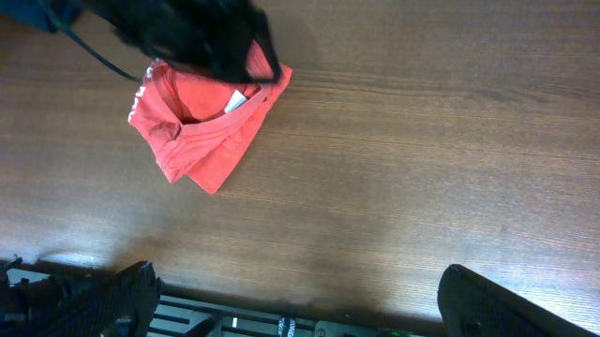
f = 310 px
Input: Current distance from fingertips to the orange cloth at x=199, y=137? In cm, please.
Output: About 36.3 cm from the orange cloth at x=199, y=137.
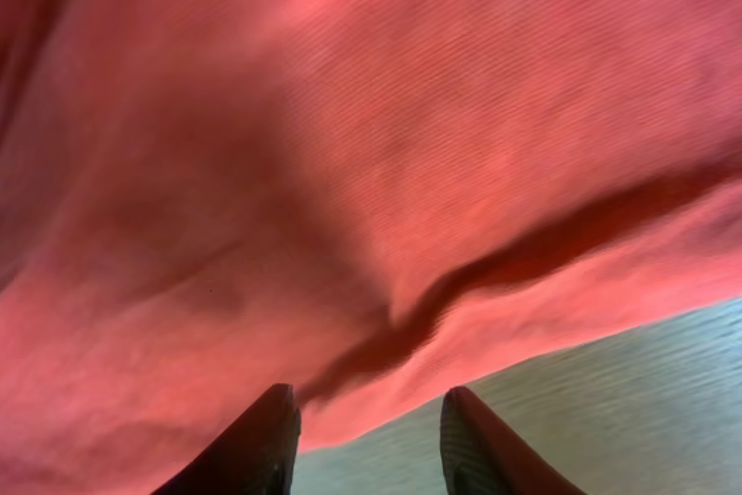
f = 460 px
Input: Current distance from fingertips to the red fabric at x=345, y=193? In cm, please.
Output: About 4.5 cm from the red fabric at x=345, y=193.
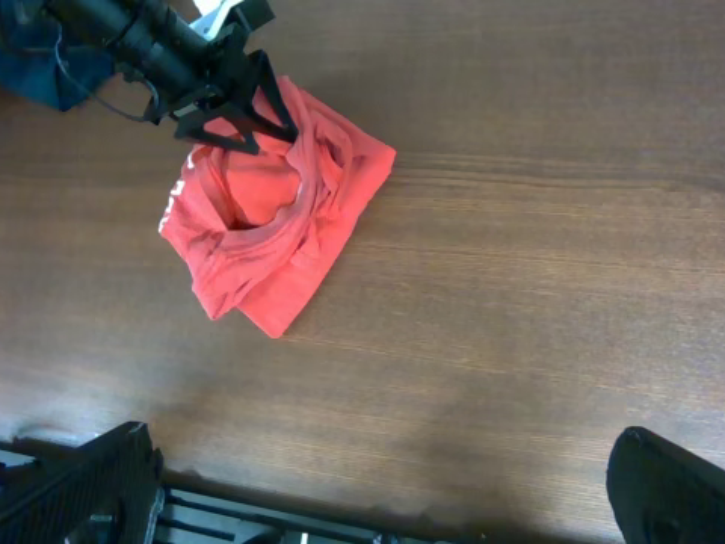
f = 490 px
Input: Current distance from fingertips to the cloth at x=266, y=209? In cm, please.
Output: About 40.8 cm from the cloth at x=266, y=209.
